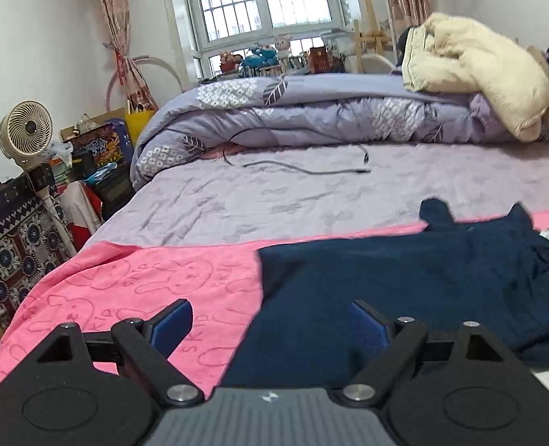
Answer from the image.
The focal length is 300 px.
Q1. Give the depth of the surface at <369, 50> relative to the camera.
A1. 1.95 meters

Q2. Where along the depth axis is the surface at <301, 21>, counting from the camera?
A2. 2.54 meters

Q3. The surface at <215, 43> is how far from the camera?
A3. 2.61 meters

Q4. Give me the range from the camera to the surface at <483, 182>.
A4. 0.51 meters

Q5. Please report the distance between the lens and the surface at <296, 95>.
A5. 0.80 meters

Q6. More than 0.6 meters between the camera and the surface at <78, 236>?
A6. yes

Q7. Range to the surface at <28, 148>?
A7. 0.92 meters

